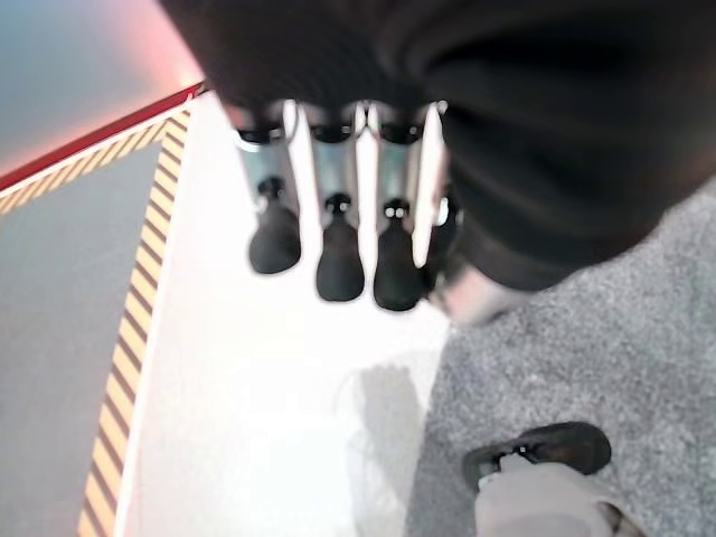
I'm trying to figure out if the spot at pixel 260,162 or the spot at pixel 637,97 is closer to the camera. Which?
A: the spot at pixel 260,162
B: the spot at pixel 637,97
B
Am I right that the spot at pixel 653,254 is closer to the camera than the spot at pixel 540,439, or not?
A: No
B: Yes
A
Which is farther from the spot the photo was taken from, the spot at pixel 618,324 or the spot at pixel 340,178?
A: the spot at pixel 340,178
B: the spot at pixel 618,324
B
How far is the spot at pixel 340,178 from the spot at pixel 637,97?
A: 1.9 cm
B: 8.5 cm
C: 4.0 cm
B
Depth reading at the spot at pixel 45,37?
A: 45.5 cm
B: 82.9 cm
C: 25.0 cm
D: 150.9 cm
B
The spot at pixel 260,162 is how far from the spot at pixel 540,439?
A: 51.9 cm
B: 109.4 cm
A
